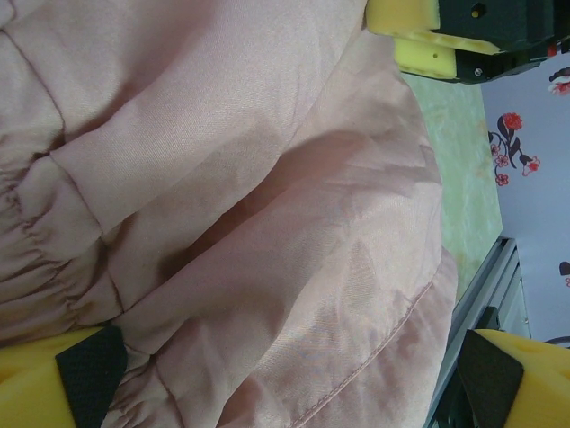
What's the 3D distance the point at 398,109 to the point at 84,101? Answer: 6.5 inches.
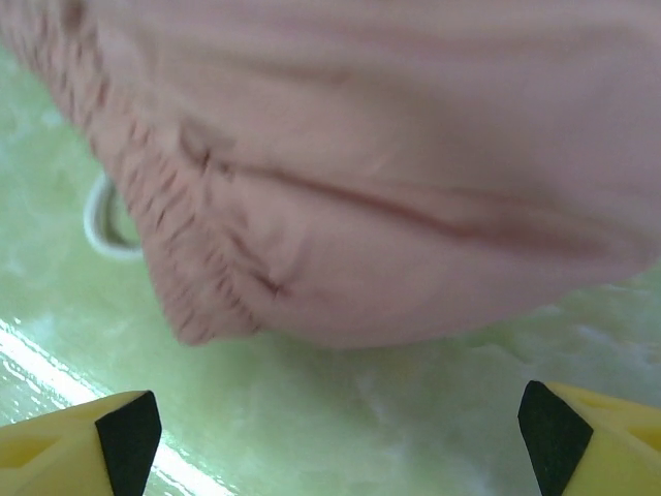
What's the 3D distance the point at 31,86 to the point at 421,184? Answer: 6.4 inches.
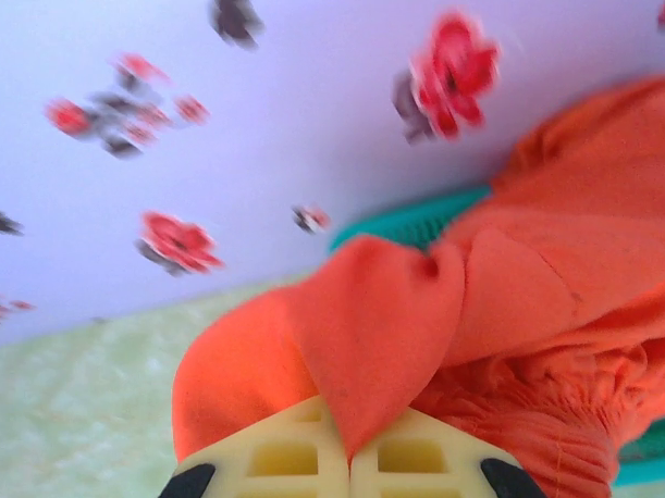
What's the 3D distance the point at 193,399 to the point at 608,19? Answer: 15.0 inches.
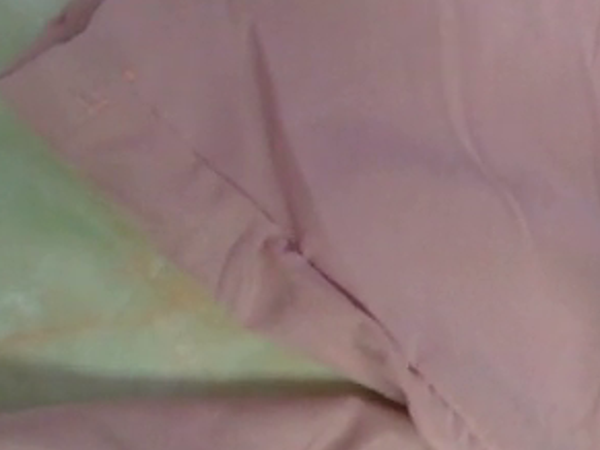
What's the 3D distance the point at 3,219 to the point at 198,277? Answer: 2.1 inches.
